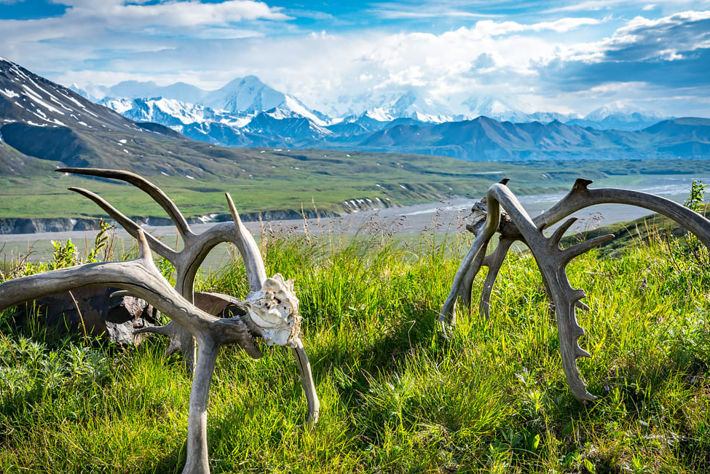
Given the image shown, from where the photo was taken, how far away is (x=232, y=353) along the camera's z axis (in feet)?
16.9

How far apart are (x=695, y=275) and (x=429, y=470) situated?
16.9 feet

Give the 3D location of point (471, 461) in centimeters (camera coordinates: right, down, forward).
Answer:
(87, 168, 366)

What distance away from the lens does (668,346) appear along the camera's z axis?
14.9 ft

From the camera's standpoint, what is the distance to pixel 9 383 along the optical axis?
4482mm

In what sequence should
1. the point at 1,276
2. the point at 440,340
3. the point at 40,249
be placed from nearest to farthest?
the point at 440,340 < the point at 1,276 < the point at 40,249

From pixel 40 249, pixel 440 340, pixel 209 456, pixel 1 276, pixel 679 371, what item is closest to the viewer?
pixel 209 456

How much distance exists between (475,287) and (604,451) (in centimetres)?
293

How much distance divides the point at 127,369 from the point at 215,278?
2.41m

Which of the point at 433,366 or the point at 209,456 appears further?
the point at 433,366

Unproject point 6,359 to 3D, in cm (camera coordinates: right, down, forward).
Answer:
(-344, 122, 502)

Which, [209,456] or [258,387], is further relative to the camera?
[258,387]

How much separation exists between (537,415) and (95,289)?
16.4 ft

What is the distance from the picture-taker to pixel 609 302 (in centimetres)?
534

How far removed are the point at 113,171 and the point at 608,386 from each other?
4.13m

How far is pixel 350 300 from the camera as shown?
609 cm

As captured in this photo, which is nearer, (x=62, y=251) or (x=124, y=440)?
(x=124, y=440)

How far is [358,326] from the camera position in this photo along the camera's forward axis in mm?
5766

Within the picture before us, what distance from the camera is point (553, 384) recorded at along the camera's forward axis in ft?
13.9

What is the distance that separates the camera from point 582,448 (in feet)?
12.0

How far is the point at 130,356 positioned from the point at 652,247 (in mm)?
7694

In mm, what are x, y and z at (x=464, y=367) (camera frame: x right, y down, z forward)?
(988, 1168, 4422)

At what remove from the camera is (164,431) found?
3820 mm
